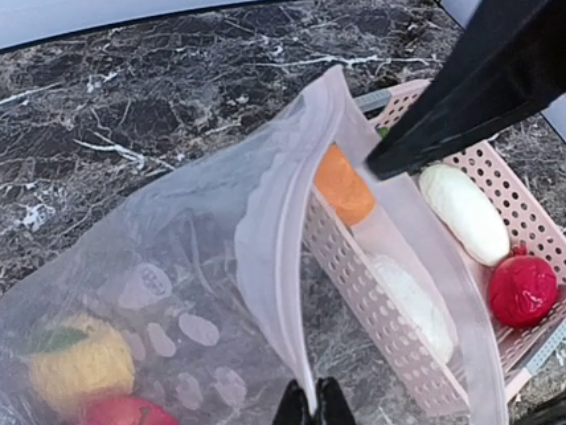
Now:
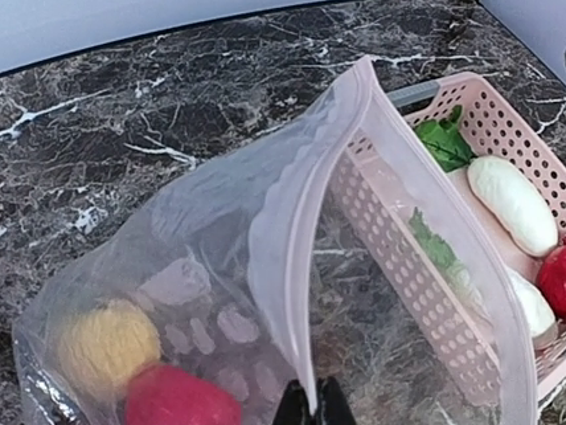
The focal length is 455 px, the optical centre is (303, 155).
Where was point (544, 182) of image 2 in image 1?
[496, 191]
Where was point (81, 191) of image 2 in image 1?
[29, 187]
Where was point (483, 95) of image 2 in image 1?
hidden
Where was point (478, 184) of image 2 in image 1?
[429, 194]
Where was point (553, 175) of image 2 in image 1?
[505, 185]
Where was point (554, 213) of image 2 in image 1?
[506, 222]
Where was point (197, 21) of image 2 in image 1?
[153, 15]
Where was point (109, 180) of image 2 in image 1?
[57, 177]
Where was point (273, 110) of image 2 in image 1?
[223, 109]
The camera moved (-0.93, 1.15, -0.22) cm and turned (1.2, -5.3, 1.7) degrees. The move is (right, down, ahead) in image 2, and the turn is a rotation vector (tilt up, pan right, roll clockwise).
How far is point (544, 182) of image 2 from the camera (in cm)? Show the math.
Same point in image 1: (496, 191)
Lens distortion: too large to triangulate
Estimated depth ≈ 43.5 cm
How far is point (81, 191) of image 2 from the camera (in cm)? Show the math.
Same point in image 1: (29, 187)
Lens distortion: too large to triangulate
Estimated depth ≈ 40.6 cm
